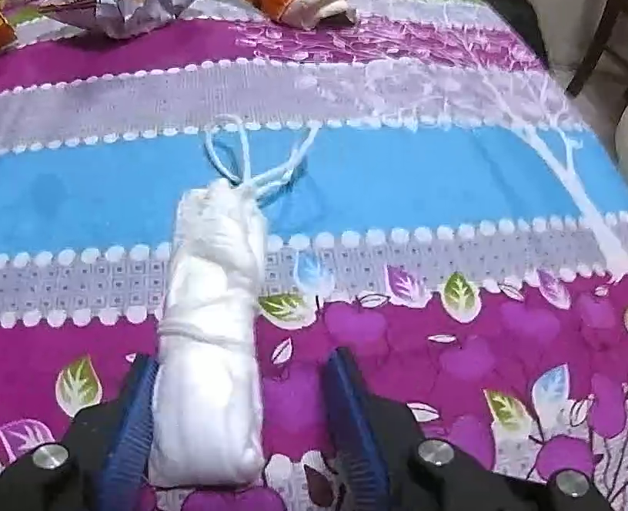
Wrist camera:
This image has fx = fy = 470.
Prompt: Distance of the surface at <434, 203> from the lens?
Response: Around 0.172 m.

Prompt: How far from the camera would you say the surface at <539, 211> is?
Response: Looks like 0.176 m.

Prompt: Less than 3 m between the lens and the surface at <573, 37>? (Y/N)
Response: Y.

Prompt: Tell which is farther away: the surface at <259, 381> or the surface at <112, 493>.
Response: That's the surface at <259, 381>.

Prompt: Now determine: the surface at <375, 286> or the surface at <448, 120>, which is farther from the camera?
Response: That would be the surface at <448, 120>.

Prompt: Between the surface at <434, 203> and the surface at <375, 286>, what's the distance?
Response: approx 0.047 m

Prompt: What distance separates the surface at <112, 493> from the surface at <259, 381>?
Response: It comes to 0.055 m.

